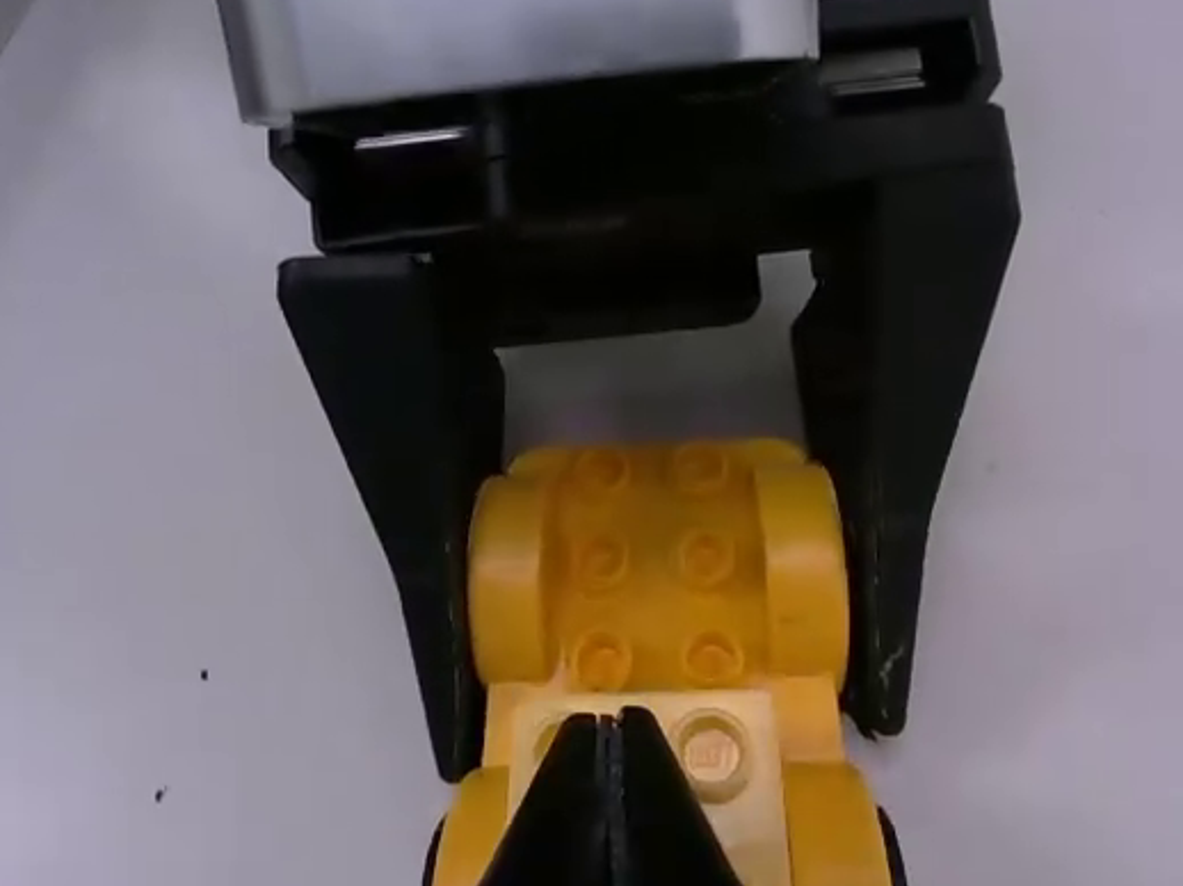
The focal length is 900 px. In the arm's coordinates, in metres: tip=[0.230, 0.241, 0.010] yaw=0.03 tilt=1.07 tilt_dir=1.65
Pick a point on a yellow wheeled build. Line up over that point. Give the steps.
Yellow wheeled build: pixel (656, 594)
Where the gripper would land: (644, 849)
Offset right in the image ≈ 0.005 m
Offset up in the image ≈ 0.028 m
Image right, in the arm's axes = (cos(yaw), sin(yaw)) = (cos(0.03), sin(0.03)) = (1.000, 0.030)
Image up, in the arm's axes = (-sin(yaw), cos(yaw)) = (-0.030, 1.000)
Move = offset right · image right + offset up · image up = 0.005 · (1.000, 0.030) + 0.028 · (-0.030, 1.000) = (0.004, 0.028) m
Goal = tip + move = (0.230, 0.241) + (0.004, 0.028) = (0.234, 0.269) m
Distance to move = √(0.004² + 0.028²) = 0.028 m
Lined up before moving (within 0.02 m)? 0.028 ≥ 0.02, so no
